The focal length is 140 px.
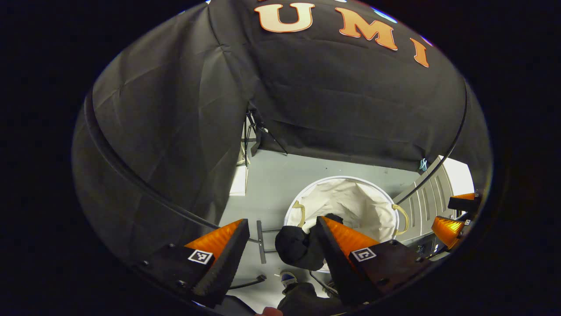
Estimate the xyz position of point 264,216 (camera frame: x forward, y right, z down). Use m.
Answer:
(0.781, -0.092, 0.388)

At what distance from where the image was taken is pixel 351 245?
0.260 ft

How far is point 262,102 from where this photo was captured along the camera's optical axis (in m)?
0.873

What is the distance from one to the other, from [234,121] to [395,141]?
1.131 metres

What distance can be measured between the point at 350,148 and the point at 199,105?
3.395 ft

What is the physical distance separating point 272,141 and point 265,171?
0.826ft

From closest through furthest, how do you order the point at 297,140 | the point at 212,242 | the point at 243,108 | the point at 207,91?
the point at 212,242 → the point at 207,91 → the point at 243,108 → the point at 297,140

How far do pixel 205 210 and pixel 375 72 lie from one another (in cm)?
138.0

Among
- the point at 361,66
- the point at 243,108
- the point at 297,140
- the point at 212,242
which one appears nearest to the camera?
the point at 212,242

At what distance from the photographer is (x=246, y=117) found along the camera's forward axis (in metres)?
0.882

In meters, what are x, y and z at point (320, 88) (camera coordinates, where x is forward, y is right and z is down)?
(0.688, 0.233, -0.465)

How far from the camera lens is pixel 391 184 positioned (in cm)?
81.5

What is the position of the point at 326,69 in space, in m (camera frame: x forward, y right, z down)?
(0.578, 0.255, -0.556)

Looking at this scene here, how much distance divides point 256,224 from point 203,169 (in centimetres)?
48.1

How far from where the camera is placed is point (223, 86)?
0.689m

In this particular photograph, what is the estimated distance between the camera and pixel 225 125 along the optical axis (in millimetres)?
796

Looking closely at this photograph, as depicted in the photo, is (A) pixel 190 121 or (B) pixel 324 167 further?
(B) pixel 324 167

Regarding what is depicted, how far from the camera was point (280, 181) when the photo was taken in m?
0.932

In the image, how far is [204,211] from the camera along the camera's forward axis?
0.753 metres

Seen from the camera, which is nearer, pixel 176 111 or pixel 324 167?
pixel 176 111

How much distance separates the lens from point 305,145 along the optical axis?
1039mm

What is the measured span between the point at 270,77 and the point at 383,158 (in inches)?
41.46

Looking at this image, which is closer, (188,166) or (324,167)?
(188,166)
